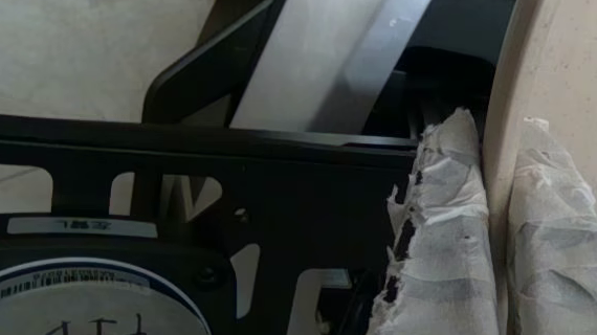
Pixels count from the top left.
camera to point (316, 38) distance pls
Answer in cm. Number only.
45.1

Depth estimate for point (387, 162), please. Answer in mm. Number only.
232

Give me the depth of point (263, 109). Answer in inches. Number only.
18.3

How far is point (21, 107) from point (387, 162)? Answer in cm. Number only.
52.9

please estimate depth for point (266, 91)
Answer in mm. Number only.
461

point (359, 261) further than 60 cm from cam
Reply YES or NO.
NO

